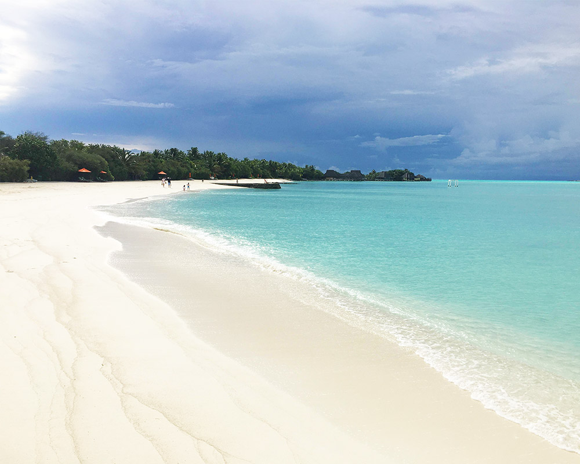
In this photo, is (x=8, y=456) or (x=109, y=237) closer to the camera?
(x=8, y=456)

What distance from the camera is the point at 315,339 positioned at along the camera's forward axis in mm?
5996

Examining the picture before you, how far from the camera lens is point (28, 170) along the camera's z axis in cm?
5816

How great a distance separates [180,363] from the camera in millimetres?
4797

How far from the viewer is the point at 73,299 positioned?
22.9 feet

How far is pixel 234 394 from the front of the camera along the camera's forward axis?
4172 millimetres

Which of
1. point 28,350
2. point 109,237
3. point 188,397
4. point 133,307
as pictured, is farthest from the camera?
point 109,237

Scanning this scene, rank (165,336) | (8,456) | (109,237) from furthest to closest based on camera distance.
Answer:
(109,237) → (165,336) → (8,456)

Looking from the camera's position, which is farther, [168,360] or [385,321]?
[385,321]

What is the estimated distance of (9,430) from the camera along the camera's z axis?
129 inches

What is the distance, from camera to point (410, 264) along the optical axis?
13398 mm

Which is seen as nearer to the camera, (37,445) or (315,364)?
(37,445)

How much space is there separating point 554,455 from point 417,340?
2.83 m

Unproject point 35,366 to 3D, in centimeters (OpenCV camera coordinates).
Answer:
(-271, 143, 438)

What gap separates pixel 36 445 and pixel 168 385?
1302 millimetres

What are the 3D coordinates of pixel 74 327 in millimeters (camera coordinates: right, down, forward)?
(-2943, 1311, 5629)

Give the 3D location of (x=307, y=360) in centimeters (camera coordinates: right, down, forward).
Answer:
(22, 163, 522)

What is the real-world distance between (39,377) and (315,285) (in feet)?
21.3

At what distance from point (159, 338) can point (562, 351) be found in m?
5.93

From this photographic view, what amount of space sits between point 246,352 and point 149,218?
67.0 feet

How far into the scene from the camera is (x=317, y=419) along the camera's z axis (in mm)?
3814

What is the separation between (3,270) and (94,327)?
4.30 meters

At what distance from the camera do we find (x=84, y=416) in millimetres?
3494
